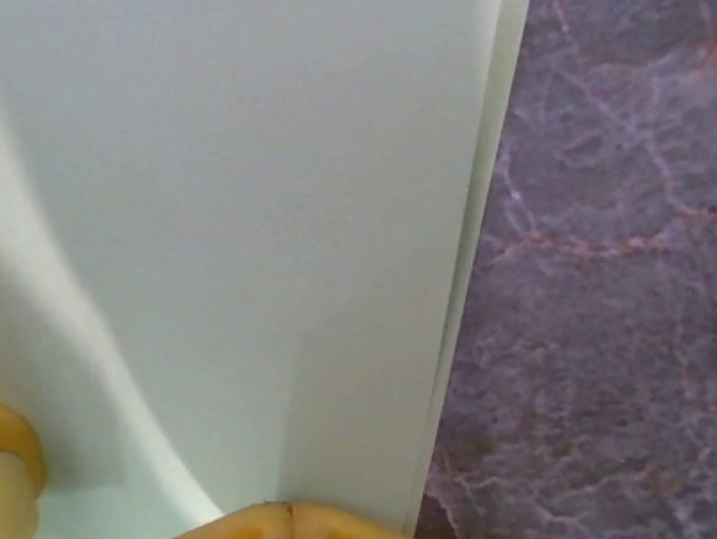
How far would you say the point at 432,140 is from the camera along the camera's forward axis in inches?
3.20

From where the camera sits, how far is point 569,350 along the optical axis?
2.97 inches

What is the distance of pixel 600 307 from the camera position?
7.4 cm

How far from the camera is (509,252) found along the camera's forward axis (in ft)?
0.257

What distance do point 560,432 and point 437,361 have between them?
0.61 inches

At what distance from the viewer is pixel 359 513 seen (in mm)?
88

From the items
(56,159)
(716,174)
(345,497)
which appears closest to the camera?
(716,174)

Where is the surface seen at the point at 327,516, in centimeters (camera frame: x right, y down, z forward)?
(-0.4, 3.0, 8.4)

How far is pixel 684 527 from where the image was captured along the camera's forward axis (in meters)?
0.071

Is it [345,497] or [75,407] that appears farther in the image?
[75,407]

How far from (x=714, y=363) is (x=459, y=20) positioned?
0.045 metres

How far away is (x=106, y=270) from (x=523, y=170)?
6.5 centimetres

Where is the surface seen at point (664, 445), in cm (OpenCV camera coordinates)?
(3.0, 1.7, 7.1)

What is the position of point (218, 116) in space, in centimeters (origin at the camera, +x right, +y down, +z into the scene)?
(-1.9, -2.1, 9.5)

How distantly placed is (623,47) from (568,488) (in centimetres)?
4.6

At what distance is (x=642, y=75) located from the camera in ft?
0.233

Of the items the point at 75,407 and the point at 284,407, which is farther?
the point at 75,407

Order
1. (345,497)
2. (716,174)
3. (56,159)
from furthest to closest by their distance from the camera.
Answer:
(56,159) → (345,497) → (716,174)

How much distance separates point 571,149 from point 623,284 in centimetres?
1.5

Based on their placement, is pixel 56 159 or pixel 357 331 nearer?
pixel 357 331

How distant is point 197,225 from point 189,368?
21 millimetres

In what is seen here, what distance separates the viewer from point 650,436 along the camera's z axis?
72mm

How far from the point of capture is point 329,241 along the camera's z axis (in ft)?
0.286
